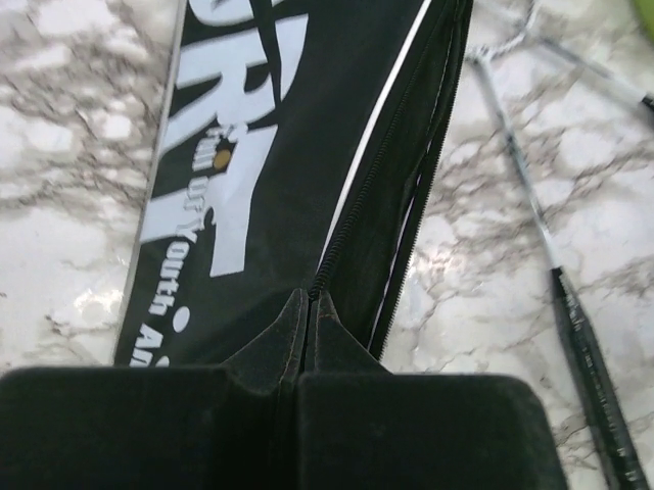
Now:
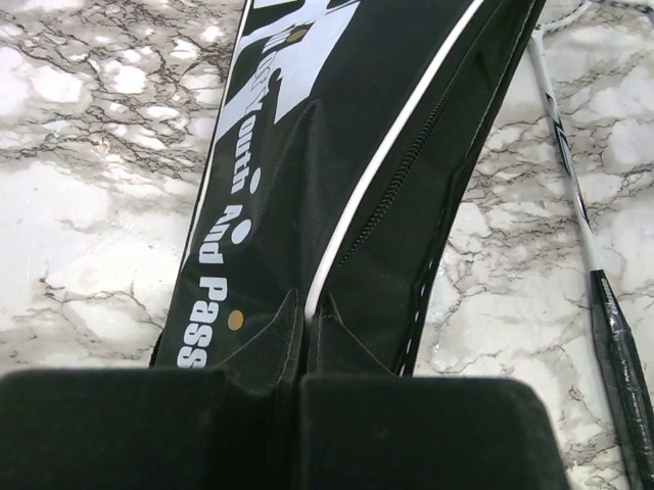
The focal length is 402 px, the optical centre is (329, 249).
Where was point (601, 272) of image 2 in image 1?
[560, 268]
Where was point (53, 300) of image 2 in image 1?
[59, 335]
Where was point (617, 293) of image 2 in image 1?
[577, 287]
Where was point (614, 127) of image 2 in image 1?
[563, 135]
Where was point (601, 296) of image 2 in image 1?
[560, 291]
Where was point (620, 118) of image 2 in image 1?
[568, 127]
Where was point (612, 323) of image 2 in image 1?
[572, 314]
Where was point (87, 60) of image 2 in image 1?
[76, 112]
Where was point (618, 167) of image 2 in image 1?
[569, 172]
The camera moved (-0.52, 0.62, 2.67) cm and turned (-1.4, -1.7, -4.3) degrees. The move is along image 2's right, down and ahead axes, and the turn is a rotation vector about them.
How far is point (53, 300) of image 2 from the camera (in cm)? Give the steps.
Match in image 1: (59, 335)
Lens distortion: small
Without the rotation = (59, 335) rotated by (1.4, 1.7, 4.3) degrees = (72, 304)
Parallax in x = 72 - 53 = 19 px
Pixels from centre = 72 - 329 = -257 px
Depth = (focal length × move right - pixels from centre × move ahead) / parallax = (402 × (-0.52) - (-257) × 2.67) / 19 = (-209.04 - (-686.19)) / 19 = 477.15 / 19 = 25.1 cm
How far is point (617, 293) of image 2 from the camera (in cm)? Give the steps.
Match in image 1: (577, 287)
Lens distortion: small
Without the rotation = (577, 287) rotated by (1.4, 1.7, 4.3) degrees = (590, 297)
Parallax in x = 590 - 617 = -27 px
Pixels from centre = 590 - 329 = 261 px
Depth = (focal length × move right - pixels from centre × move ahead) / parallax = (402 × (-0.52) - 261 × 2.67) / (-27) = (-209.04 - 696.87) / (-27) = -905.91 / (-27) = 33.6 cm
